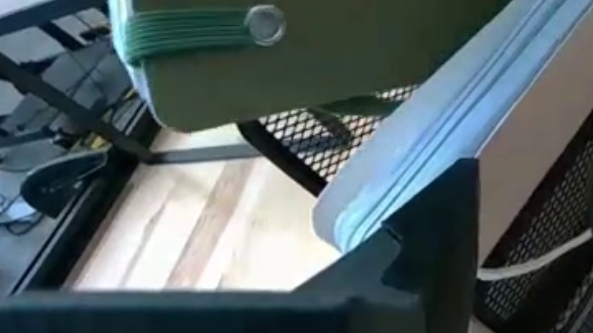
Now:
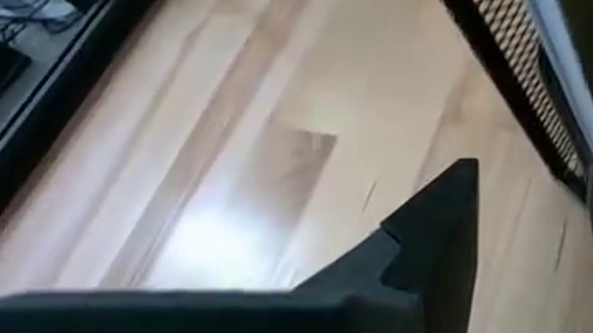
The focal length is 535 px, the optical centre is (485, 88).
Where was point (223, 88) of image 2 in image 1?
[178, 264]
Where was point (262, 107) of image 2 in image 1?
[211, 276]
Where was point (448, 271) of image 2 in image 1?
on the gripper
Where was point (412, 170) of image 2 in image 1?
hidden
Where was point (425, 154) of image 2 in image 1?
hidden
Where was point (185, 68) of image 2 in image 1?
[145, 252]
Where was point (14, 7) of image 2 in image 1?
out of view
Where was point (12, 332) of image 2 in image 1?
on the gripper
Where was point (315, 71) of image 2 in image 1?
[254, 237]
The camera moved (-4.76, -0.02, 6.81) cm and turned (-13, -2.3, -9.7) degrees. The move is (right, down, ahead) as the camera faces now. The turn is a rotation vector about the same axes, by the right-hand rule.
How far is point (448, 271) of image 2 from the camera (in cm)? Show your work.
In image 1: it moves with the camera, so can't triangulate
Depth by eye: about 6.9 cm
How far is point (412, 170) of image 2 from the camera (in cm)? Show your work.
In image 1: hidden, so can't triangulate
Depth by eye: about 21.4 cm
